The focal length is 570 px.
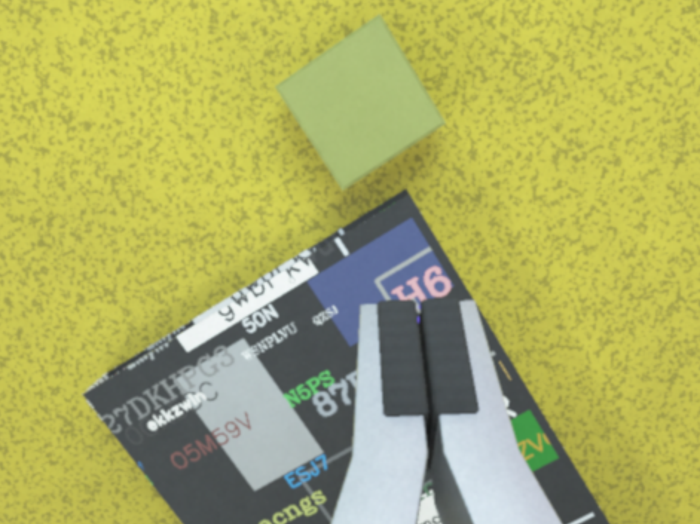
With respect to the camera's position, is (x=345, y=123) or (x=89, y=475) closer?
(x=345, y=123)

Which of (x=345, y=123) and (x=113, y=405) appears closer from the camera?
(x=345, y=123)

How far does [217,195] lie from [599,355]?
0.448ft

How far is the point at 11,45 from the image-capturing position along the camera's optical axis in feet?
0.579

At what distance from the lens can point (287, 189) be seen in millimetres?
183

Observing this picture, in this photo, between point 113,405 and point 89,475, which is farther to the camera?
point 89,475

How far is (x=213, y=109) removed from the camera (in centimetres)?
17.8

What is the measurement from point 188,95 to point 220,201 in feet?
0.111

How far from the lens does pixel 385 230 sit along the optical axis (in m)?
0.168

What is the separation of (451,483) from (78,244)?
0.152 meters

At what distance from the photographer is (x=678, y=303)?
0.186 meters

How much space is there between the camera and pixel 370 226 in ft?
0.550

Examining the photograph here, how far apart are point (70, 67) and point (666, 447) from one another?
0.232m

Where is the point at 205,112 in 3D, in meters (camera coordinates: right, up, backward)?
(-0.045, 0.047, -0.179)

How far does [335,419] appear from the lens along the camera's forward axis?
0.182 m

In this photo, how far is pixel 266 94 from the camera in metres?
0.177

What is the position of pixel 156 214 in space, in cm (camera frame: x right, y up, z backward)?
(-6.2, 1.5, -18.7)
